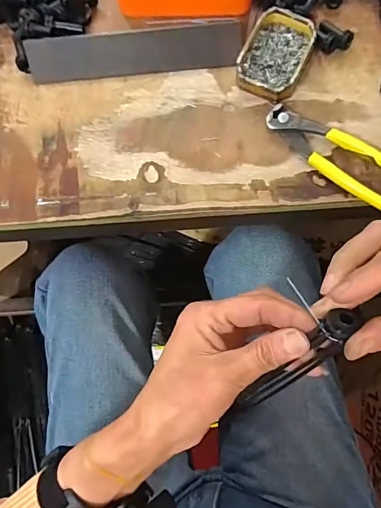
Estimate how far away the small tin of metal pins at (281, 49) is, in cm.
40.0
